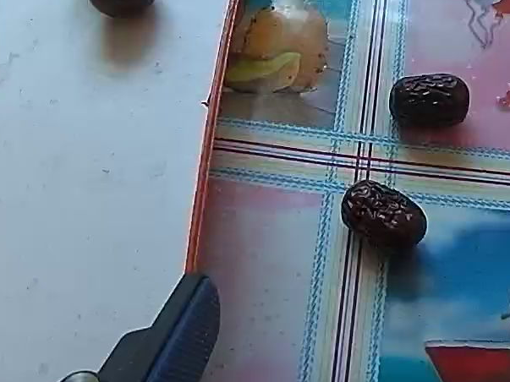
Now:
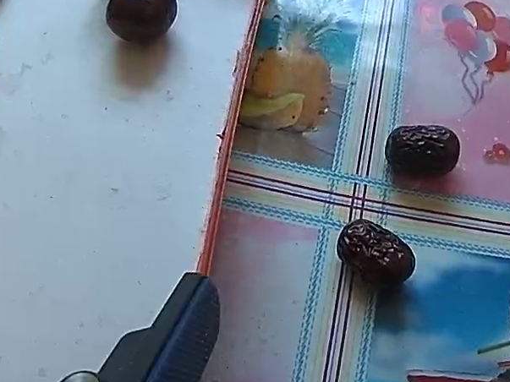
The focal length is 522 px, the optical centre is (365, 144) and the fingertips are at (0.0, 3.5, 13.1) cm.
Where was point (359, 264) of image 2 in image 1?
[366, 229]
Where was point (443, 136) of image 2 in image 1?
[450, 85]
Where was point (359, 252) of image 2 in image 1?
[363, 216]
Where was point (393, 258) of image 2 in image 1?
[402, 220]
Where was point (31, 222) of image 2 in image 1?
[24, 214]
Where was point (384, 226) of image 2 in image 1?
[391, 186]
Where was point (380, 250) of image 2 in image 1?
[386, 213]
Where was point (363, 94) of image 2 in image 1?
[363, 47]
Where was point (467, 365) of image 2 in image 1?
[489, 332]
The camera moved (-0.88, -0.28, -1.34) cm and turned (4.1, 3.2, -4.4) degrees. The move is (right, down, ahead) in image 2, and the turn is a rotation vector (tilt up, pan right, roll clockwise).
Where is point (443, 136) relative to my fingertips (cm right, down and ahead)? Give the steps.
Same point in image 1: (450, 85)
Lens distortion: small
Corrected for the turn = (450, 85) rotated by (-4.1, -3.2, 4.4) degrees = (423, 128)
Shift in x = 423 − 443 = -20 px
Pixels from centre = 423 − 365 = 58 px
Depth = (focal length × move right − pixels from centre × move ahead) ÷ shift = (522 × (-0.88) − 58 × (-1.34)) ÷ (-20) = (-459.36 − (-77.72)) ÷ (-20) = -381.64 ÷ (-20) = 19.1 cm
Right of the camera = (x − centre x) × depth ÷ focal length = (443 − 365) × 19.1 ÷ 522 = 2.9 cm
Down from the camera = (y − centre y) × depth ÷ focal length = (136 − 144) × 19.1 ÷ 522 = -0.3 cm
From the fingertips = (right, down, depth) − fingertips = (2.9, -0.3, 19.1) − (0.0, 3.5, 13.1) = (2.9, -3.8, 6.0) cm
If I closed now, would that point be between the fingertips? no
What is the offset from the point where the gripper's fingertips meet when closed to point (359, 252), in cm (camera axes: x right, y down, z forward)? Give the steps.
Same point in image 1: (363, 216)
Lens distortion: small
Corrected for the turn = (363, 216) rotated by (-4.1, -3.2, 4.4) degrees = (327, 253)
Shift in x = 327 − 359 = -32 px
Pixels from centre = 327 − 365 = -38 px
Depth = (focal length × move right − pixels from centre × move ahead) ÷ shift = (522 × (-0.88) − (-38) × (-1.34)) ÷ (-32) = (-459.36 − 50.92) ÷ (-32) = -510.28 ÷ (-32) = 15.9 cm
Right of the camera = (x − centre x) × depth ÷ focal length = (359 − 365) × 15.9 ÷ 522 = -0.2 cm
Down from the camera = (y − centre y) × depth ÷ focal length = (252 − 144) × 15.9 ÷ 522 = 3.3 cm
From the fingertips = (right, down, depth) − fingertips = (-0.2, 3.3, 15.9) − (0.0, 3.5, 13.1) = (-0.2, -0.2, 2.8) cm
If I closed now, would that point be between the fingertips? no
